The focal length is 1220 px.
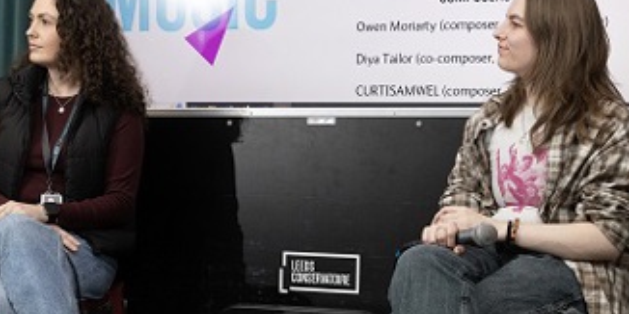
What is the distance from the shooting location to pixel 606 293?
2.09m

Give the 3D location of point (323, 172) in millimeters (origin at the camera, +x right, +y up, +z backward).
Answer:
(21, -37, -2872)

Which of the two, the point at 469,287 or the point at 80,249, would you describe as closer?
the point at 469,287

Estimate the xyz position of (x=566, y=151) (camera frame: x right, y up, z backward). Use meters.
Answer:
(0.46, 0.01, -2.21)

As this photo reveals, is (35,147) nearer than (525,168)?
No

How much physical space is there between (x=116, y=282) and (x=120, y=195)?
0.21 metres

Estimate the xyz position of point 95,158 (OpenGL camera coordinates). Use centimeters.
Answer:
(-49, -1, -277)

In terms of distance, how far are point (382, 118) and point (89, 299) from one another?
778 mm

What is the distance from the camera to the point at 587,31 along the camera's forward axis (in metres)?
2.28

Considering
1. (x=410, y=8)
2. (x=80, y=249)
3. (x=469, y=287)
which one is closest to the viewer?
(x=469, y=287)

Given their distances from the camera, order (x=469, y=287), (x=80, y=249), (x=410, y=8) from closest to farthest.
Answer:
(x=469, y=287)
(x=80, y=249)
(x=410, y=8)

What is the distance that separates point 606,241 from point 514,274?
17 cm

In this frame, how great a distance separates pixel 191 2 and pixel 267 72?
0.34m

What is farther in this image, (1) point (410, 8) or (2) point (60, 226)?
(1) point (410, 8)

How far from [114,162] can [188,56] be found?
3.33ft

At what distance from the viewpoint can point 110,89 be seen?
2853mm

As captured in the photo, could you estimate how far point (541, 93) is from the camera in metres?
2.28

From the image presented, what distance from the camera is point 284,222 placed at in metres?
2.92

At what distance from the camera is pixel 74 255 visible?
2601 mm

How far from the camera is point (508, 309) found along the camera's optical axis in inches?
81.2

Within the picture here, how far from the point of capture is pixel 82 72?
9.35 feet

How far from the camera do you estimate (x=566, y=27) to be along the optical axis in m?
2.28

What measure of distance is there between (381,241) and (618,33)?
0.88 metres
